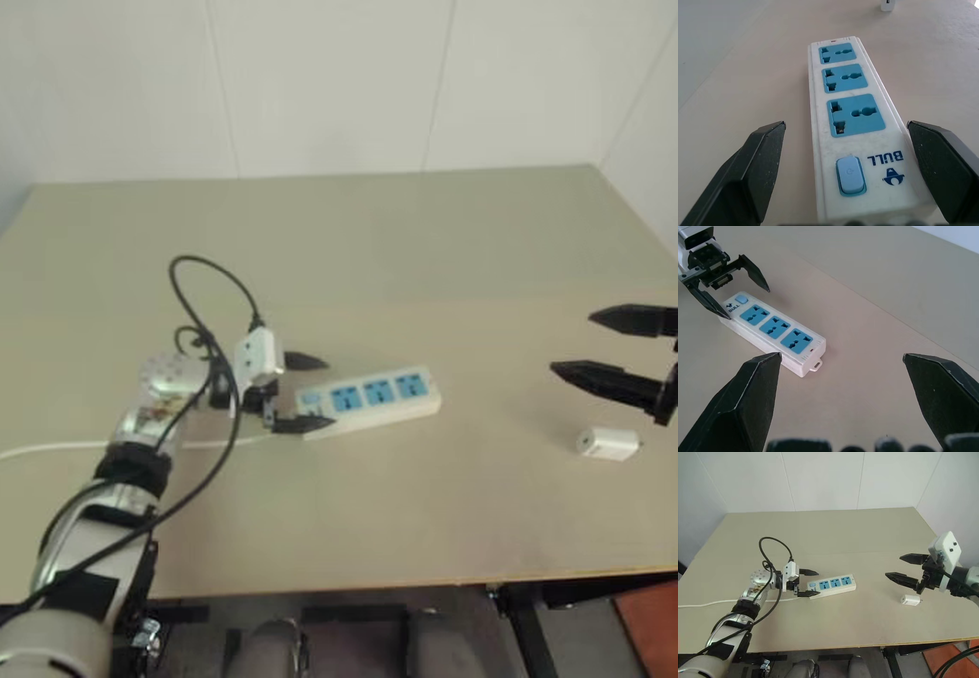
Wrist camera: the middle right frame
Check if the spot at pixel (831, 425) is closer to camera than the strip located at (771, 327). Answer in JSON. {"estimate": true}
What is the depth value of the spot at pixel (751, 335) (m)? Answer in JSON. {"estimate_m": 0.288}
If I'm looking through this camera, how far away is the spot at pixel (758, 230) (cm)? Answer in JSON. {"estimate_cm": 52.6}
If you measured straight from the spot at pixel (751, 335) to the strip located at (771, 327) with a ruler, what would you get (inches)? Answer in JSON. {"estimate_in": 1.2}
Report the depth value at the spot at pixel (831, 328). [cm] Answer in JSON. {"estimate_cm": 34.5}
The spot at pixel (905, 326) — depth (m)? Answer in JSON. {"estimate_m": 0.370}
